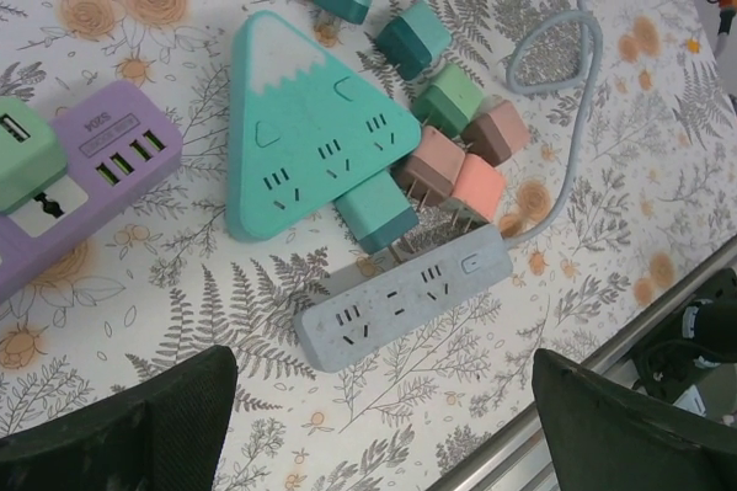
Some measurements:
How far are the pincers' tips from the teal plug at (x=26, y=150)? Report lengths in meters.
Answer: 0.177 meters
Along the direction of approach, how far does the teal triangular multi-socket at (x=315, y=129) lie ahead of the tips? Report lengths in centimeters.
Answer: 19.3 centimeters
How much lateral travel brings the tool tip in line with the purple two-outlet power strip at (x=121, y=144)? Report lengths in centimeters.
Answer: 14.2 centimeters left
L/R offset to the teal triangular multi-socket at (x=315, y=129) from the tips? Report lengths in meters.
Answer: 0.043 meters left
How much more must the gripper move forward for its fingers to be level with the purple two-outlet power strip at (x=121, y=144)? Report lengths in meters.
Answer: 0.146 meters
